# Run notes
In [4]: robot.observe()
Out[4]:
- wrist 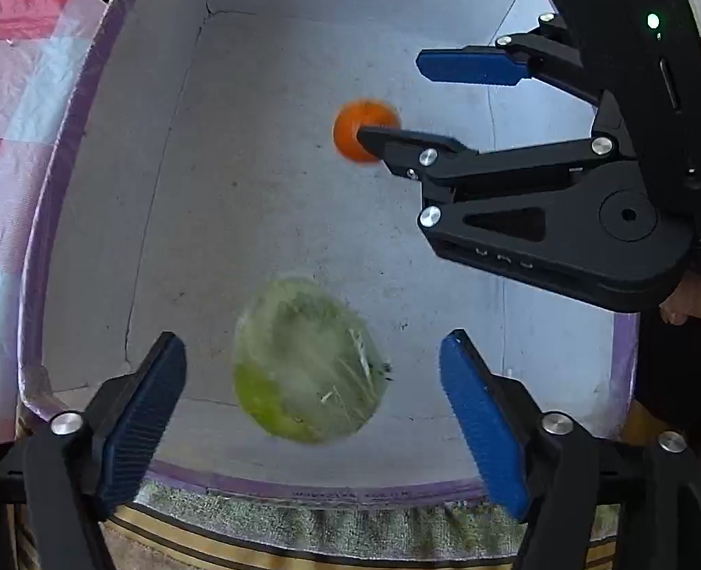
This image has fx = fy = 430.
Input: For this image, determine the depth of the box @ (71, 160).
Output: 14.0 centimeters
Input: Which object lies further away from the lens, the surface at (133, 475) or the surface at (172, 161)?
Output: the surface at (172, 161)
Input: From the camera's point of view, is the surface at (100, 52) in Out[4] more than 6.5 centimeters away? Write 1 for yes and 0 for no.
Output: 1
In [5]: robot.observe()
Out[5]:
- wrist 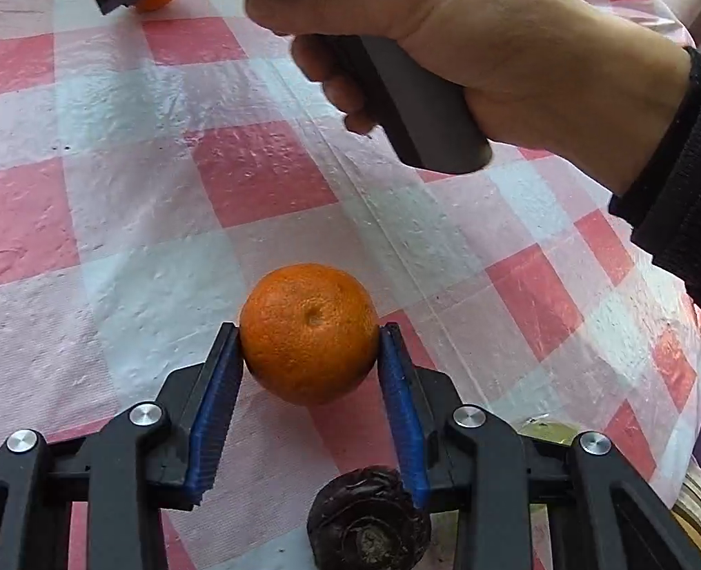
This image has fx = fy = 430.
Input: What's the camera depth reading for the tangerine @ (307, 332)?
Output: 10.9 centimeters
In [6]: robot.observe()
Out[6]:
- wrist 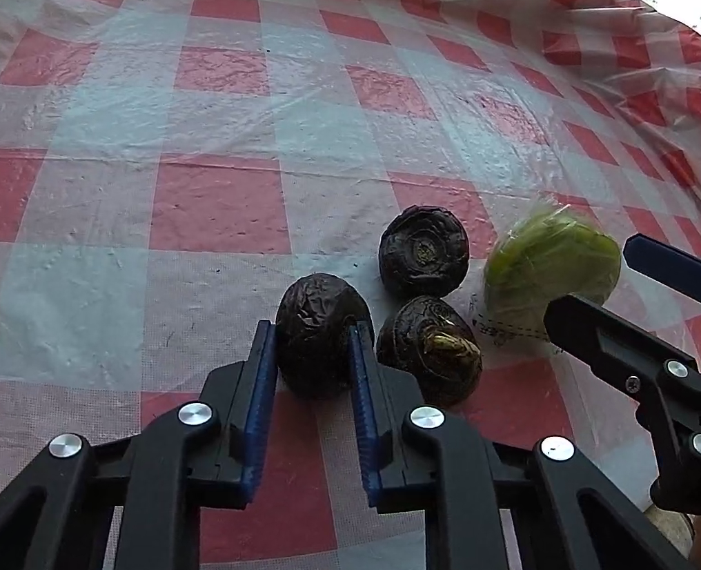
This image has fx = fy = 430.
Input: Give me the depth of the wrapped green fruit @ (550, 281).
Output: 15.6 centimeters
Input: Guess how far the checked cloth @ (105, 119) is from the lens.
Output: 17.4 centimeters
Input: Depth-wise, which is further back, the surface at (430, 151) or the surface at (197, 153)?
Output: the surface at (430, 151)
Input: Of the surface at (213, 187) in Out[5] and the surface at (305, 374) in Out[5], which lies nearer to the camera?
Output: the surface at (305, 374) in Out[5]
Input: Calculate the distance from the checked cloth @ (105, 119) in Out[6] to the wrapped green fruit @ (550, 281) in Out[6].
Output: 21.7 centimeters
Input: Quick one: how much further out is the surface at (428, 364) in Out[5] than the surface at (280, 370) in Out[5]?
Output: 6.0 centimeters
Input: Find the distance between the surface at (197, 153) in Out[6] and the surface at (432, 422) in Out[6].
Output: 15.9 centimeters
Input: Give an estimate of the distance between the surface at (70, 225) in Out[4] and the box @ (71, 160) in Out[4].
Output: 2.7 centimeters
